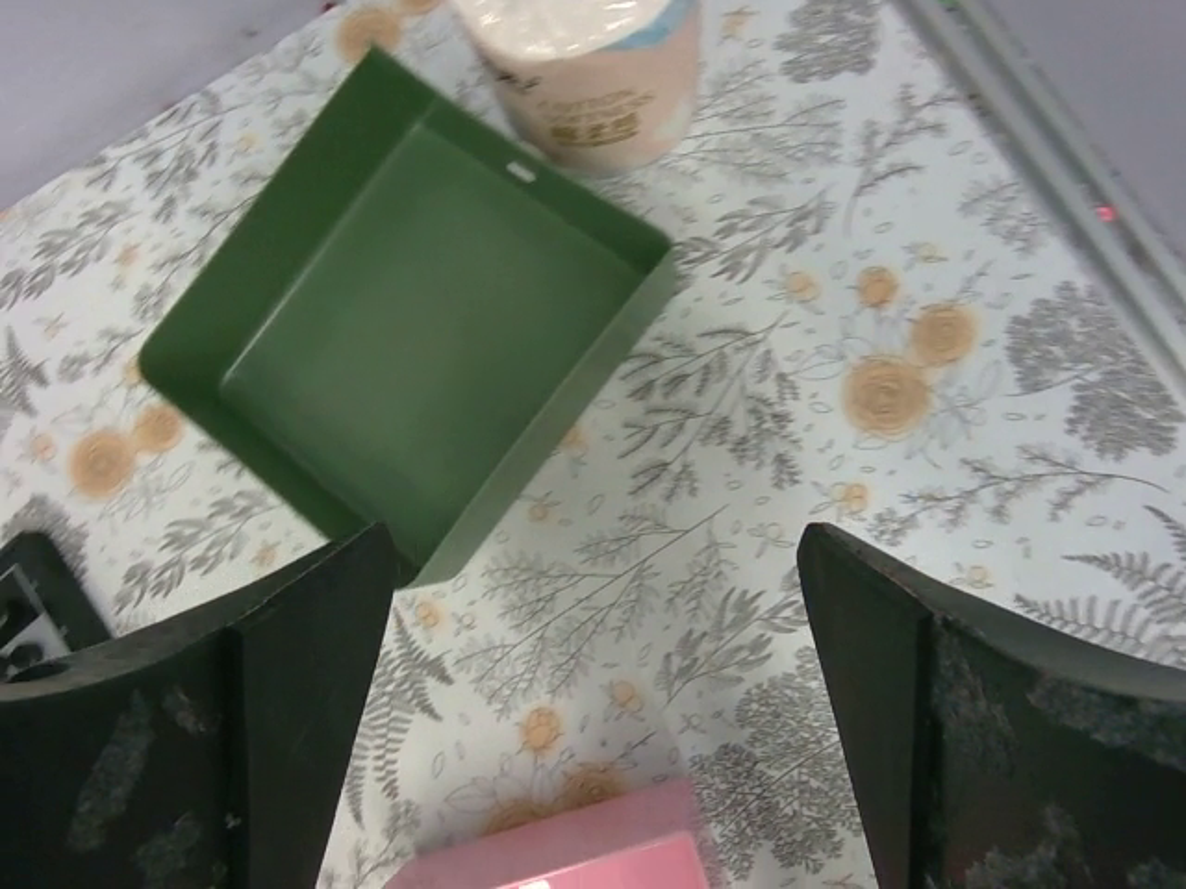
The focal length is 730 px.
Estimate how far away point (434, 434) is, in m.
0.384
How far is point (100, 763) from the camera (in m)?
0.064
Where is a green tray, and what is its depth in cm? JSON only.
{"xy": [421, 300], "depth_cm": 39.5}
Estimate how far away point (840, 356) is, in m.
0.359
